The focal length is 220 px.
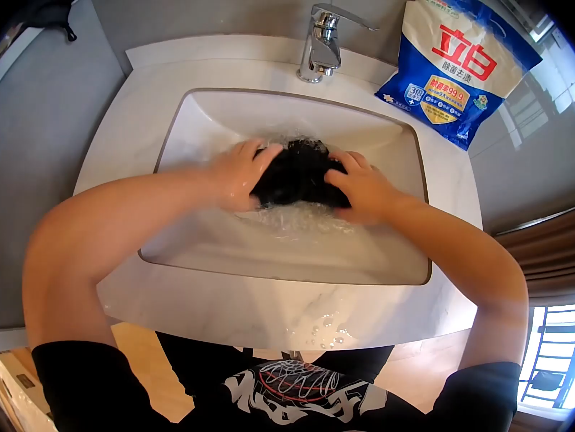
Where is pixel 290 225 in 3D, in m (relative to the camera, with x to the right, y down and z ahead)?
(0.005, 0.017, 0.403)

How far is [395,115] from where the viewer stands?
0.36 metres

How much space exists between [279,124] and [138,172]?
275mm

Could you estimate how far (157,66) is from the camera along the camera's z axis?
33.4cm

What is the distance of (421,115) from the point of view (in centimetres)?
34.7

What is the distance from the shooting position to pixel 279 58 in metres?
0.36

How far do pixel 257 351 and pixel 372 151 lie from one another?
2.035 feet

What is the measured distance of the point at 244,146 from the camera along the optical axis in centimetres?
34.9

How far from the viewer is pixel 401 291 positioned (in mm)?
274

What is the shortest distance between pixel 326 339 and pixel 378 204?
0.21 m

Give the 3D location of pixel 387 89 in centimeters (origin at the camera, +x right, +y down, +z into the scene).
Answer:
(19.1, -24.5, 34.2)

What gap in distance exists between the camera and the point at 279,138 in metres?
0.44

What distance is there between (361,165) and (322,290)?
0.21 metres

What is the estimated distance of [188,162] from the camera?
371mm

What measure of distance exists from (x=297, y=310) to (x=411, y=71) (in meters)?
0.42

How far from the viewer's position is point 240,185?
1.067 ft

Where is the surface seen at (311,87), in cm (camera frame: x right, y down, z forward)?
(4.4, -23.2, 35.1)

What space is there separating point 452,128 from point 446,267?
0.30 metres
